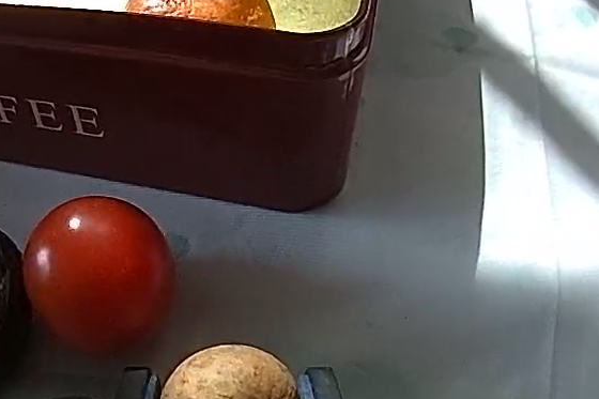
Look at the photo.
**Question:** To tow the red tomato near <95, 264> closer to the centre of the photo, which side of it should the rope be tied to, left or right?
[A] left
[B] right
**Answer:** B

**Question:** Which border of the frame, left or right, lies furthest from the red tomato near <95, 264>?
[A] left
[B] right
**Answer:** B

